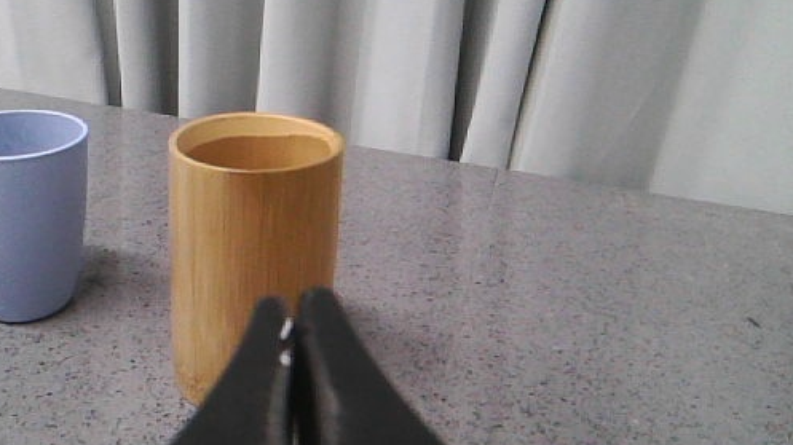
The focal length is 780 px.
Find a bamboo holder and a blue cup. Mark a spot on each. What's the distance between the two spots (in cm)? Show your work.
Bamboo holder: at (254, 176), depth ~ 33.0 cm
Blue cup: at (16, 189), depth ~ 39.8 cm
Offset across the image ~ 12.3 cm
Depth offset = 39.8 - 33.0 = 6.8 cm
Straight-line distance = sqrt(offset across the image**2 + depth offset**2) = sqrt(12.3**2 + 6.8**2) = 14.1 cm
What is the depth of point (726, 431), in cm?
38.6
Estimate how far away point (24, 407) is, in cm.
37.6
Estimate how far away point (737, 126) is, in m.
0.65
